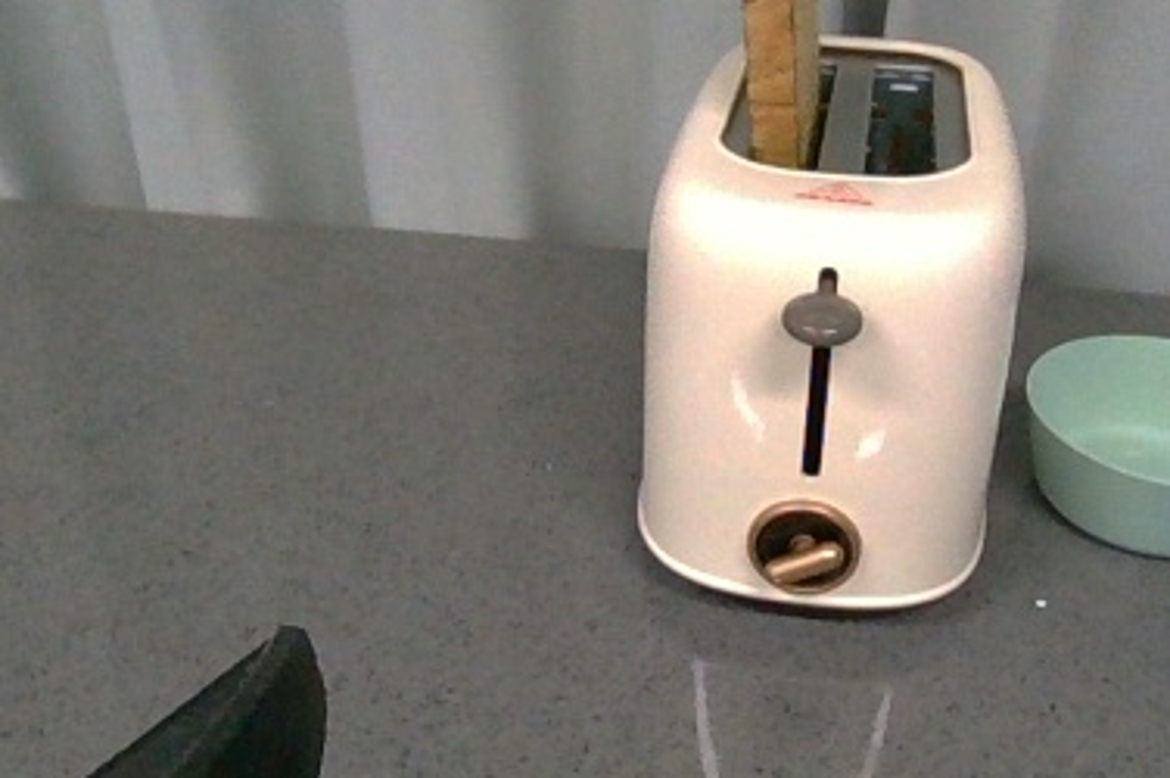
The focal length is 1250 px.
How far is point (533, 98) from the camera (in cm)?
70.5
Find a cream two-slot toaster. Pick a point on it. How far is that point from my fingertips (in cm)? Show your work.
Where the fingertips would meet: pixel (804, 681), depth ≈ 10.2 cm
Cream two-slot toaster: pixel (832, 300), depth ≈ 37.0 cm
Forward = object depth − fingertip depth = 37.0 − 10.2 = 26.8 cm
Right of the fingertips ≈ 3.2 cm
Down from the fingertips ≈ -5.7 cm
Distance = √(forward² + right² + down²) = √(26.8² + 3.2² + (-5.7)²) = 27.6 cm
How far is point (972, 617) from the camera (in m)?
0.467
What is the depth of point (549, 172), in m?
0.734
